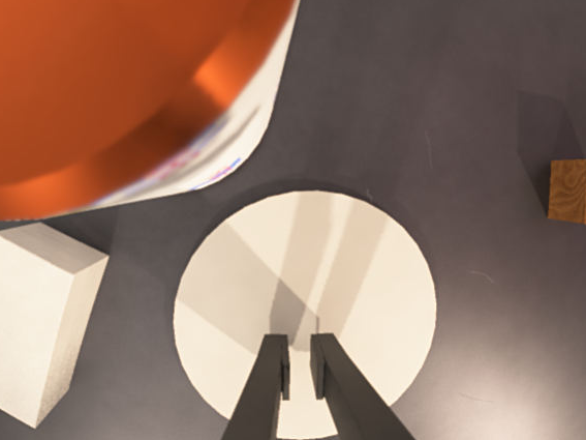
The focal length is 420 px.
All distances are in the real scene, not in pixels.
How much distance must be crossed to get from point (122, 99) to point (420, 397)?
17.0 cm

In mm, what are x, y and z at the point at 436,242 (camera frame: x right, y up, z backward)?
(57, -9, -158)

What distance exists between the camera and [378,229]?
151 millimetres

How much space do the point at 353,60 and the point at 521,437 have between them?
19.7cm

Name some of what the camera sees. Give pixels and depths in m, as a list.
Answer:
- block [31, 319]: 0.114 m
- coaster [301, 293]: 0.150 m
- can [68, 77]: 0.037 m

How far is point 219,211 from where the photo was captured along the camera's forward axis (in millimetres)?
149

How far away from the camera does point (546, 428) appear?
17.5 centimetres

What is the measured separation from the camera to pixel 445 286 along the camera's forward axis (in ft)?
0.52

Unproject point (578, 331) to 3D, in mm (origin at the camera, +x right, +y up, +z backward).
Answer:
(143, -56, -170)

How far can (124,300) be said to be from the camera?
149 millimetres

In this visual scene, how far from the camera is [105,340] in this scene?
0.491 feet

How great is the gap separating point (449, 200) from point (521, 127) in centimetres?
4.8

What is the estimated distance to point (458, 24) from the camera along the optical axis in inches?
5.91

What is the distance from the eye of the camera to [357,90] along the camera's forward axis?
0.15 meters

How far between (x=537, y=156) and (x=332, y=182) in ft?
0.31
